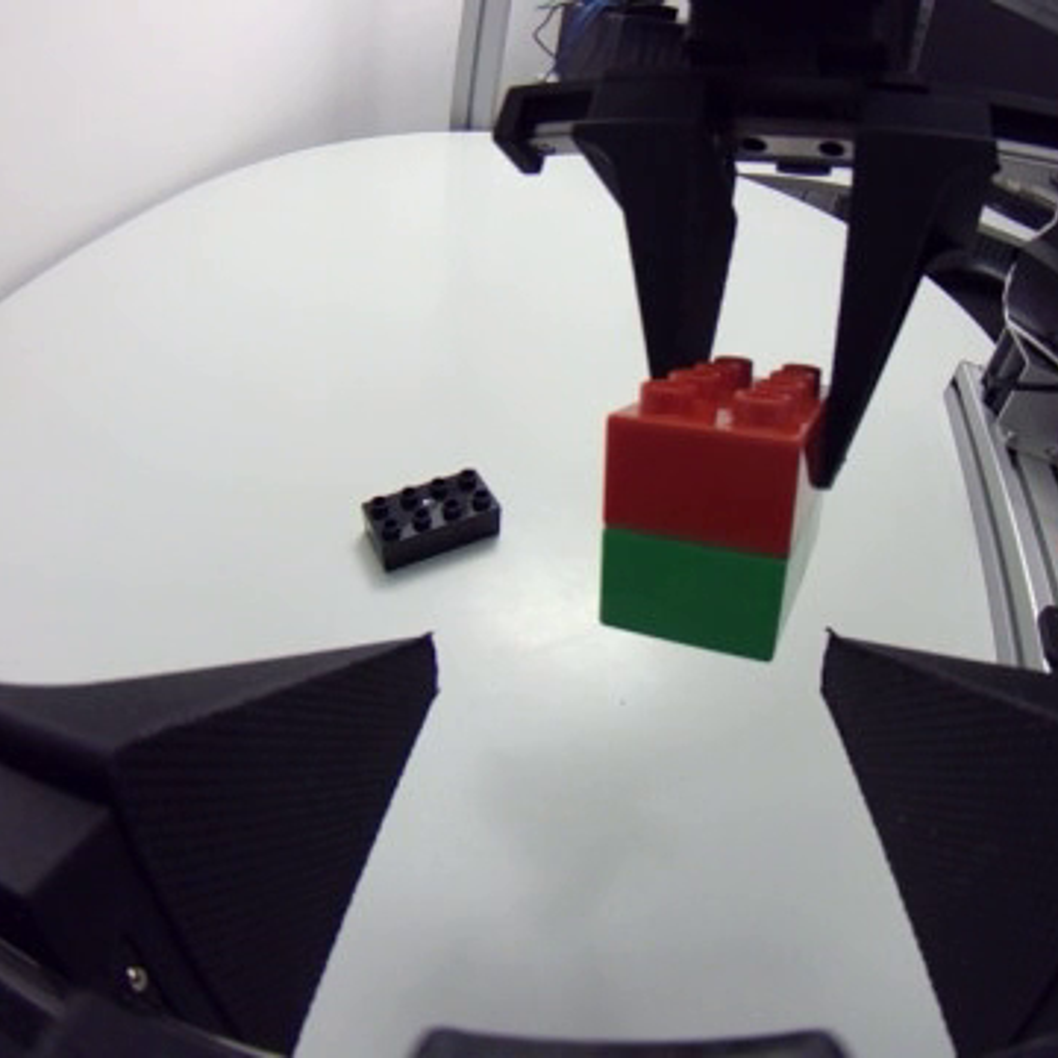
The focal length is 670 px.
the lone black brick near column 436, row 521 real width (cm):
3.7
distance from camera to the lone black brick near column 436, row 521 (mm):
309
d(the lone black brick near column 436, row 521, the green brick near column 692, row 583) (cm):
22.6
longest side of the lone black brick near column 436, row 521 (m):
0.065
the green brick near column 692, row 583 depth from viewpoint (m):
0.107
